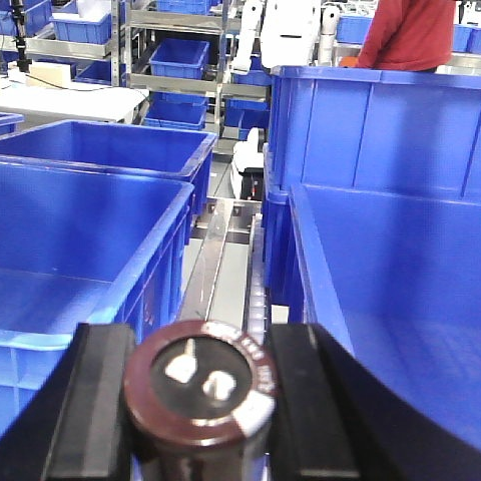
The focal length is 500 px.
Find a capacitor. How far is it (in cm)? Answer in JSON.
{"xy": [199, 383], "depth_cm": 8.8}
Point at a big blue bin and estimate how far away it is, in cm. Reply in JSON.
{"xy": [92, 145], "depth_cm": 108.9}
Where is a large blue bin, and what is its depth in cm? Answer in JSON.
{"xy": [32, 251], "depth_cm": 70.6}
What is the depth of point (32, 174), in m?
0.669
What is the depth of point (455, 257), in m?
0.604
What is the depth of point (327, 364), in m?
0.094
